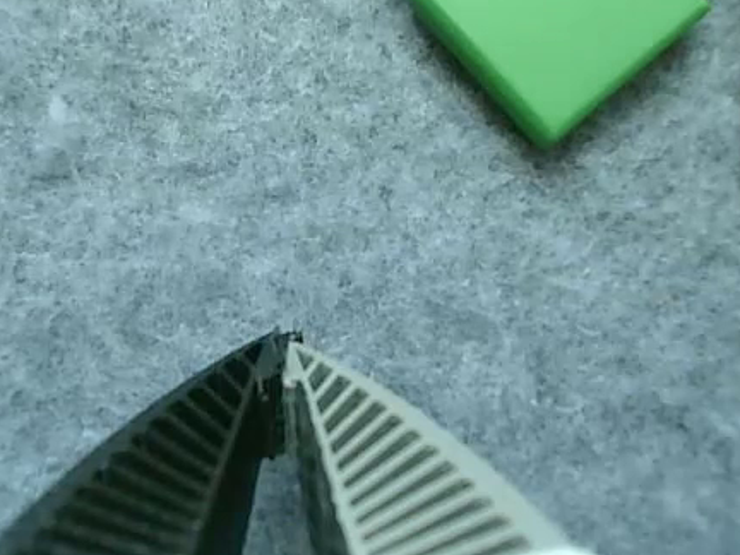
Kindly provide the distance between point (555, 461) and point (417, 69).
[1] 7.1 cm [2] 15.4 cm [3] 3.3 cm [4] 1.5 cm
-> 1
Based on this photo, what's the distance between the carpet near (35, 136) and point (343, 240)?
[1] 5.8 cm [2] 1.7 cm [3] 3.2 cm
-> 1
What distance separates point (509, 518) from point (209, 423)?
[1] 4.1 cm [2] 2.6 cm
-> 1
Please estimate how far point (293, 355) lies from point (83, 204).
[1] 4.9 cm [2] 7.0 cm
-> 1
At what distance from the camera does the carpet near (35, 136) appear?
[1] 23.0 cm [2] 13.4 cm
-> 2
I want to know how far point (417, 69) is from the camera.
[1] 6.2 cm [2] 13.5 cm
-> 2
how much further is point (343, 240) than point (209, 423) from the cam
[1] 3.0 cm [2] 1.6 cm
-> 1
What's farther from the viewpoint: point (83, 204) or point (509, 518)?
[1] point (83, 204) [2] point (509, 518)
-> 1
